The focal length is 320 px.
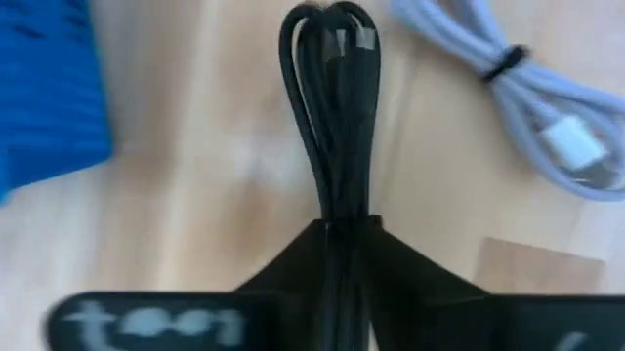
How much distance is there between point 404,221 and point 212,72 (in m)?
0.101

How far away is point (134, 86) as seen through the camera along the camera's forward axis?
13.7cm

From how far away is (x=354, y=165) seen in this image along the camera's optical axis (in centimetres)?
11.5

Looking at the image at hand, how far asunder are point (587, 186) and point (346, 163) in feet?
0.260

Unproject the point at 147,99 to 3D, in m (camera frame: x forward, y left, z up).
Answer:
(0.137, 0.073, 0.034)

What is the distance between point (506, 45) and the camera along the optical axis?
112 millimetres

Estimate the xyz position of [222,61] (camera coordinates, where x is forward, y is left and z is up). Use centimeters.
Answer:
(13.2, 3.9, 4.9)

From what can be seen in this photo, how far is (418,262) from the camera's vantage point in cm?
7.2

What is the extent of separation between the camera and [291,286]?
2.43 inches

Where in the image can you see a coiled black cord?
(332,89)

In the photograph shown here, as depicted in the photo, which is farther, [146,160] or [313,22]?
[146,160]

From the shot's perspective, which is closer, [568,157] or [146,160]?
[568,157]

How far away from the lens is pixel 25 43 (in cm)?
9.8

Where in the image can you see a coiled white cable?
[547, 108]

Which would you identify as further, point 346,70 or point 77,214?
point 77,214

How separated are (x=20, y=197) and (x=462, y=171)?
198mm

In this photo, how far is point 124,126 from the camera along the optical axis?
139 mm

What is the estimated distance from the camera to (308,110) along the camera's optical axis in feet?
0.391
